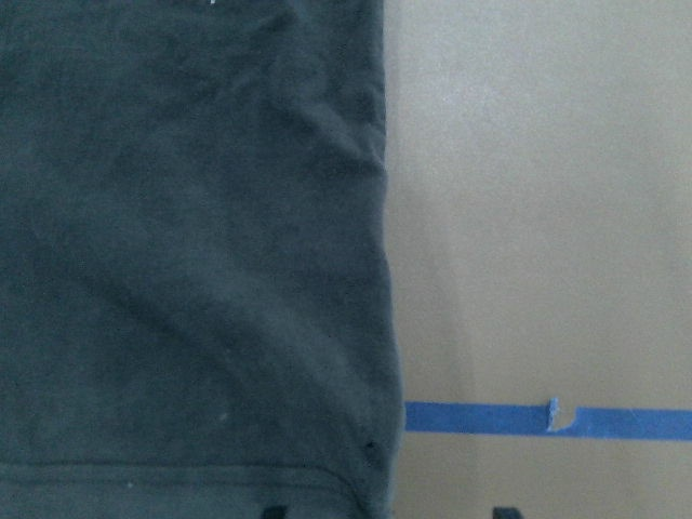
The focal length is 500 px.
(1) Work out how far the T-shirt located at 184,237 is from the camera's viewpoint.
Solution: 186 millimetres
(2) Work out how far point 133,325 is from the camera's viewpoint.
Solution: 181 millimetres
(3) Work out how far point 224,375 is from the camera's viewpoint.
Solution: 174 millimetres
